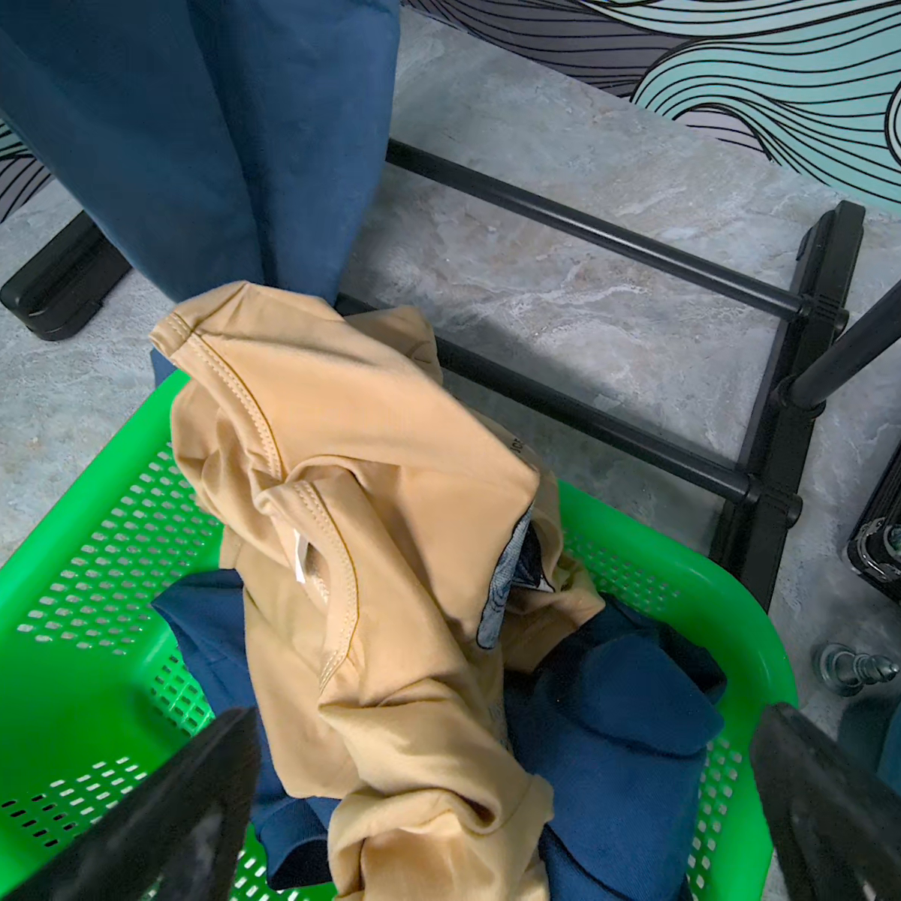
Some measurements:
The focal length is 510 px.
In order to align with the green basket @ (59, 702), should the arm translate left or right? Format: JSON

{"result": "left"}

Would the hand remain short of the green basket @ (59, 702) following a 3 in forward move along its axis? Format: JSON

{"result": true}

